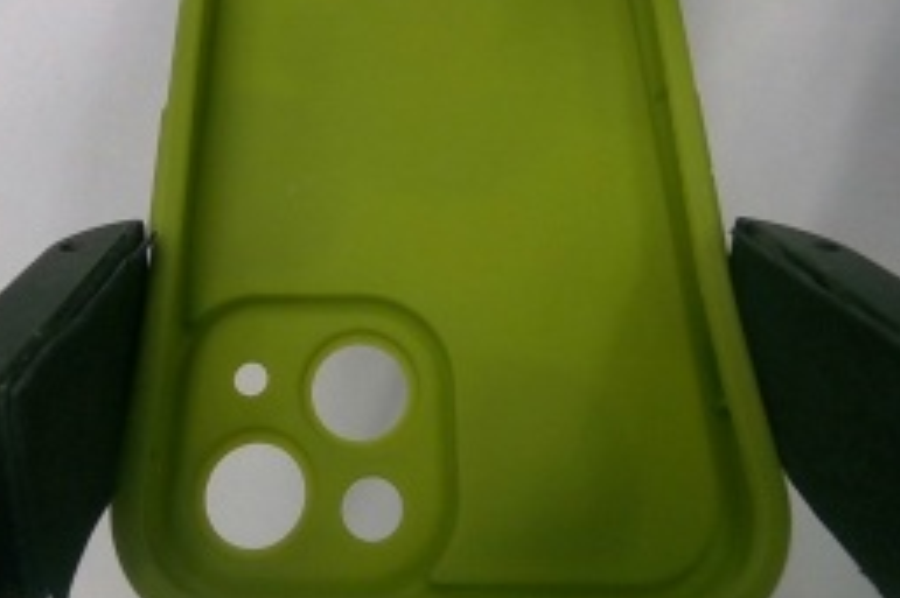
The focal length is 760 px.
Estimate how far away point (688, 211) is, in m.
0.091
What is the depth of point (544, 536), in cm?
8.1
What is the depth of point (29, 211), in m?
0.222
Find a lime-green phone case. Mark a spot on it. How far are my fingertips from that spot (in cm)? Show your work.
Where the fingertips would meet: at (419, 270), depth ~ 11.4 cm
Lime-green phone case: at (432, 201), depth ~ 9.7 cm
Ahead = object depth - fingertip depth = 9.7 - 11.4 = -1.7 cm
Right of the fingertips ~ 0.0 cm
Down from the fingertips ~ -1.0 cm
Straight-line distance = sqrt(ahead**2 + right**2 + down**2) = sqrt((-1.7)**2 + 0.0**2 + (-1.0)**2) = 2.0 cm
